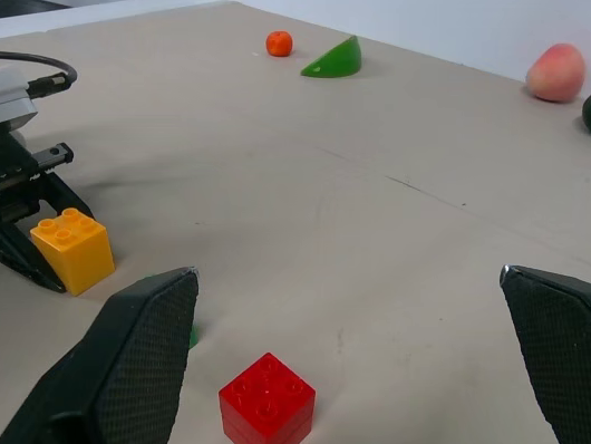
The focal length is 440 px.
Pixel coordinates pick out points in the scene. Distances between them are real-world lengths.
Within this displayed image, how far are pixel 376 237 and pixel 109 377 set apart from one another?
28.5 centimetres

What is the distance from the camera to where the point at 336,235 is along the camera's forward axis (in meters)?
0.331

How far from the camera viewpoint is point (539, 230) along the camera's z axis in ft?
1.142

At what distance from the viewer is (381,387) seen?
22.8 cm

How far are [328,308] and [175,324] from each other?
0.632ft

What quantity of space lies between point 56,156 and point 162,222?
0.082 m

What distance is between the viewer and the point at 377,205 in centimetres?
36.7

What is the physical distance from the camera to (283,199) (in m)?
0.368

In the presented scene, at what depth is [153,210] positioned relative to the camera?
0.346 meters

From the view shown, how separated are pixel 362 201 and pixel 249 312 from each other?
15.2 centimetres

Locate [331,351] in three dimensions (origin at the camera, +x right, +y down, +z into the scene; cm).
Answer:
(2.1, 7.3, 24.5)

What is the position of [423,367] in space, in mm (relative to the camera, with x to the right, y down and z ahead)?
(70, 80, 238)

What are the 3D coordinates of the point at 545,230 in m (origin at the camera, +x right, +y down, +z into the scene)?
(0.202, 0.007, 0.348)

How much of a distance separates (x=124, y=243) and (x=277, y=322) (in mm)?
128

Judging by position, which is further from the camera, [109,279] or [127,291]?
[109,279]

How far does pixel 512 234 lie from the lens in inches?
13.47

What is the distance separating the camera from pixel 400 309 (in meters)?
0.272

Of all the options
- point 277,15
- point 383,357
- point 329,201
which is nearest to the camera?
point 383,357

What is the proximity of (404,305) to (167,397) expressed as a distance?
8.49 inches

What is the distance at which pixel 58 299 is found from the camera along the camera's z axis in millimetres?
268

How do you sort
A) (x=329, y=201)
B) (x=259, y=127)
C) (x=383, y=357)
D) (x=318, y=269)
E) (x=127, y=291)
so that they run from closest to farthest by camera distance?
1. (x=127, y=291)
2. (x=383, y=357)
3. (x=318, y=269)
4. (x=329, y=201)
5. (x=259, y=127)

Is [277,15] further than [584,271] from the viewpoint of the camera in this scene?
Yes

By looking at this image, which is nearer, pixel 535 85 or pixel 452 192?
pixel 452 192
